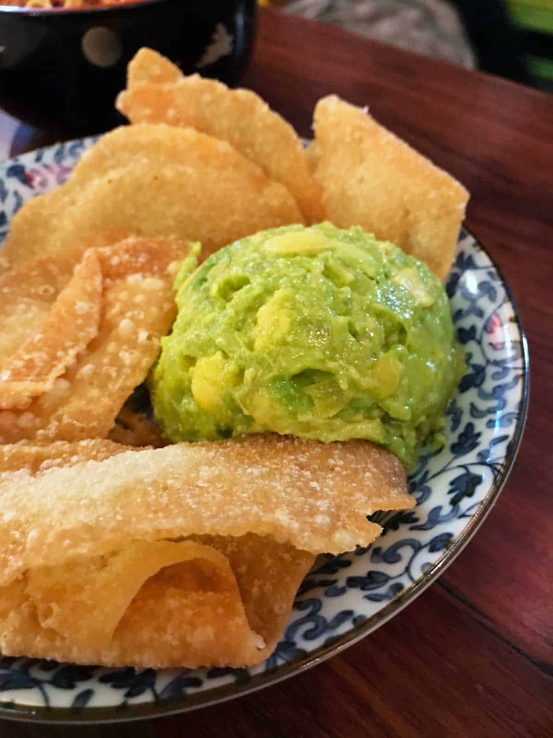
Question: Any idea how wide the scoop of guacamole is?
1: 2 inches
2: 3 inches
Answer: 2

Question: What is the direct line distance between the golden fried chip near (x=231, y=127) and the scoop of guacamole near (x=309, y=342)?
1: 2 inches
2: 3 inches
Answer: 2

